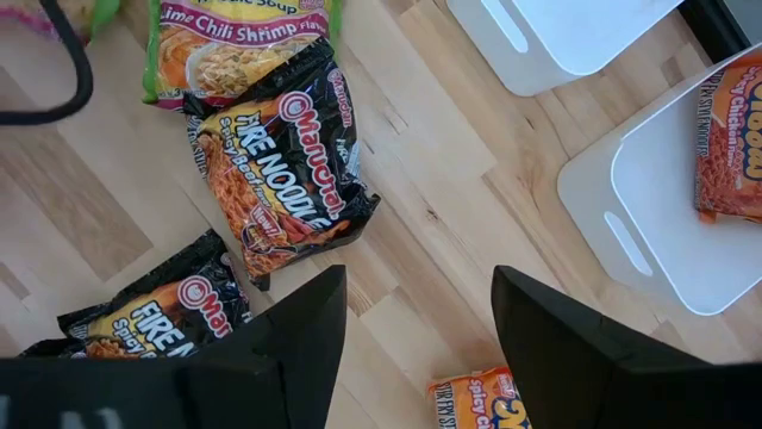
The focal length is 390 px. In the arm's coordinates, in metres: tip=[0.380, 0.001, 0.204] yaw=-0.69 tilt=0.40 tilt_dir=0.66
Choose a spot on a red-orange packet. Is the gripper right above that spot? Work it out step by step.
Red-orange packet: at (478, 399)
Where the gripper would land: (374, 248)
Offset right in the picture ≈ 0.078 m
Offset up in the picture ≈ -0.115 m
Picture right, in the arm's axes = (cos(yaw), sin(yaw)) = (cos(-0.69), sin(-0.69)) = (0.771, -0.637)
Picture up, in the arm's axes = (-sin(yaw), cos(yaw)) = (0.637, 0.771)
Move = offset right × picture right + offset up × picture up = 0.078 × (0.771, -0.637) + (-0.115) × (0.637, 0.771) = (-0.013, -0.138) m
Goal = tip + move = (0.380, 0.001) + (-0.013, -0.138) = (0.367, -0.137) m
Length of the move = √((-0.013)² + (-0.138)²) = 0.139 m
Lined up (within 0.02 m)? 0.139 ≥ 0.02, so no
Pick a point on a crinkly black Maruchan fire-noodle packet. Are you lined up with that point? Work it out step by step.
Crinkly black Maruchan fire-noodle packet: at (276, 148)
Where the gripper would land: (374, 248)
Offset right in the picture ≈ -0.070 m
Offset up in the picture ≈ 0.071 m
Picture right, in the arm's axes = (cos(yaw), sin(yaw)) = (cos(-0.69), sin(-0.69)) = (0.771, -0.637)
Picture up, in the arm's axes = (-sin(yaw), cos(yaw)) = (0.637, 0.771)
Move = offset right × picture right + offset up × picture up = -0.070 × (0.771, -0.637) + 0.071 × (0.637, 0.771) = (-0.009, 0.099) m
Goal = tip + move = (0.380, 0.001) + (-0.009, 0.099) = (0.371, 0.100) m
Length of the move = √((-0.009)² + 0.099²) = 0.099 m
Lined up (within 0.02 m)? 0.099 ≥ 0.02, so no
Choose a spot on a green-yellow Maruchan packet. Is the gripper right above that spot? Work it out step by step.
Green-yellow Maruchan packet: at (220, 41)
Where the gripper would land: (374, 248)
Offset right in the picture ≈ -0.111 m
Offset up in the picture ≈ 0.147 m
Picture right, in the arm's axes = (cos(yaw), sin(yaw)) = (cos(-0.69), sin(-0.69)) = (0.771, -0.637)
Picture up, in the arm's axes = (-sin(yaw), cos(yaw)) = (0.637, 0.771)
Move = offset right × picture right + offset up × picture up = -0.111 × (0.771, -0.637) + 0.147 × (0.637, 0.771) = (0.008, 0.184) m
Goal = tip + move = (0.380, 0.001) + (0.008, 0.184) = (0.388, 0.185) m
Length of the move = √(0.008² + 0.184²) = 0.184 m
Lined up (within 0.02 m)? 0.184 ≥ 0.02, so no
